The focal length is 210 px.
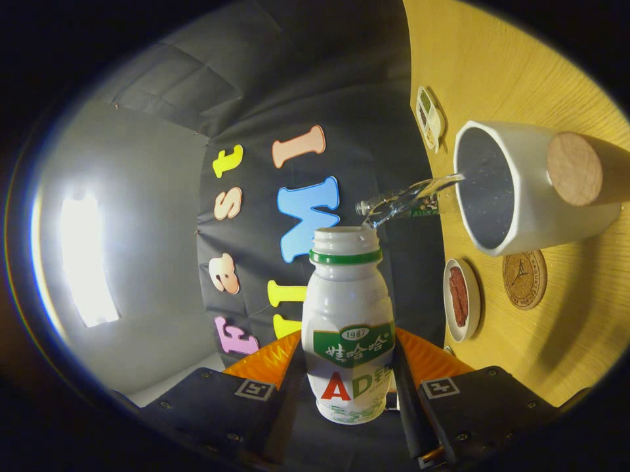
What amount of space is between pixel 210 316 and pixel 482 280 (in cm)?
122.2

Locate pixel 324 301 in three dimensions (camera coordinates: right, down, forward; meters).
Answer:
(0.004, 0.036, 0.098)

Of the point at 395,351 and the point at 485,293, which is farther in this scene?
the point at 485,293

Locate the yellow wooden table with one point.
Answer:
[583,341]

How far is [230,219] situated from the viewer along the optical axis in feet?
3.16

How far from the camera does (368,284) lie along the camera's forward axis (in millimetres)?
98

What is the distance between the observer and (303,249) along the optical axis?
2.617ft

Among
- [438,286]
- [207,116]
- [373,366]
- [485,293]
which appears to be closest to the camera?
[373,366]

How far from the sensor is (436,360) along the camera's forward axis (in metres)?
0.08

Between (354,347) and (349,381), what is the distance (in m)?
0.03

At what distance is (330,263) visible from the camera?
0.10m

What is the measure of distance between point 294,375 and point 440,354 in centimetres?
7.7

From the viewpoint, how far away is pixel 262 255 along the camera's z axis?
0.87m

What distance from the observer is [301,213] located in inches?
31.89

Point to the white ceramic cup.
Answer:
(533,190)

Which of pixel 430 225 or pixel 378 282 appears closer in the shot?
pixel 378 282

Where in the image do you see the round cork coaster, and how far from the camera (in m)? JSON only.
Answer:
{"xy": [524, 278], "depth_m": 0.139}

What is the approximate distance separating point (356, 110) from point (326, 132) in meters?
0.16

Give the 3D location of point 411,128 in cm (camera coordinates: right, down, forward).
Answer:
(33.6, -47.0, 64.6)

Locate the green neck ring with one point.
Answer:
(346,259)

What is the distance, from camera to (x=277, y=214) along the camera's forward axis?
85.4 cm
